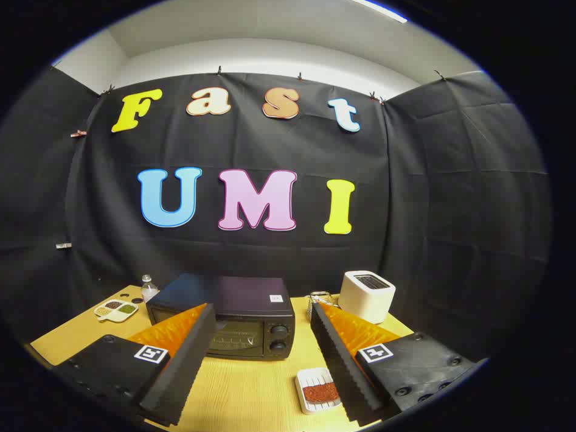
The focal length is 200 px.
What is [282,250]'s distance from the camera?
2.946ft

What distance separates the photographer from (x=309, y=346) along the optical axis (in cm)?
42.9

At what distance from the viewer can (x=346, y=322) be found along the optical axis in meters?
0.107

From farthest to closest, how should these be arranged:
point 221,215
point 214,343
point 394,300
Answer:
1. point 394,300
2. point 221,215
3. point 214,343

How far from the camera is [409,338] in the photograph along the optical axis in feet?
0.218

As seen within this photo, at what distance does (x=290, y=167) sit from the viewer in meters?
0.913

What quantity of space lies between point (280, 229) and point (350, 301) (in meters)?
0.470

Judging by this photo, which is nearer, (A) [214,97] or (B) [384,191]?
(A) [214,97]

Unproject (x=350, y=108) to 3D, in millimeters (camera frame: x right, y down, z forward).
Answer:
(409, -760, 1016)

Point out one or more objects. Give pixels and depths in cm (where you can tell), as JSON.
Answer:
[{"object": "counter", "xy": [245, 393]}, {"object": "white tray", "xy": [312, 376]}, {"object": "toaster oven", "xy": [227, 314], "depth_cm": 32.6}]

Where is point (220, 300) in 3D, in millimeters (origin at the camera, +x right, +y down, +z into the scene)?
(-141, 210, 375)

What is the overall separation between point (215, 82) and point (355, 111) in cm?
84.0

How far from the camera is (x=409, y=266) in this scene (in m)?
0.947

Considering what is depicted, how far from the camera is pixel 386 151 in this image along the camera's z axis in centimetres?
105.8

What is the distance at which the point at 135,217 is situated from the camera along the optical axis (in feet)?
2.375

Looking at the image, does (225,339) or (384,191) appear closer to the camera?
(225,339)

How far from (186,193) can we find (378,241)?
1.023 meters

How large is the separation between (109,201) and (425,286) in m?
1.706
